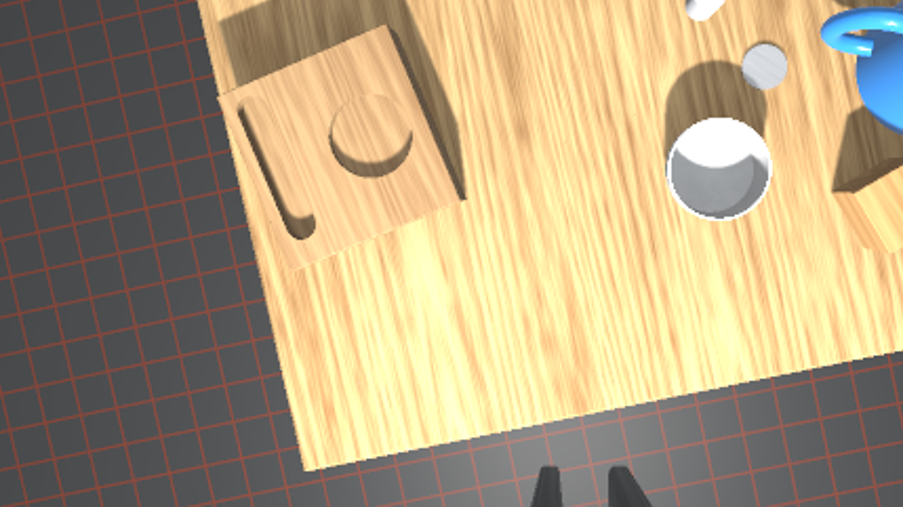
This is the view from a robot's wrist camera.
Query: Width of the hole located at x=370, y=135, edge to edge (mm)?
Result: 44
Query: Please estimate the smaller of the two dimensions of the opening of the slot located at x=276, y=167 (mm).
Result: 16
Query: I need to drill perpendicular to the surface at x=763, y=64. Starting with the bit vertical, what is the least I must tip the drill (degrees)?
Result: 0
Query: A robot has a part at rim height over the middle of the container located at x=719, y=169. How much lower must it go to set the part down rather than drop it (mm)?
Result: 24
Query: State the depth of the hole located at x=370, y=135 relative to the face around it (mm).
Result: 7
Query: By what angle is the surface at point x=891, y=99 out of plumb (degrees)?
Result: 4
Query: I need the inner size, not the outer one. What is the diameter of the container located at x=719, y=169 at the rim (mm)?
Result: 51
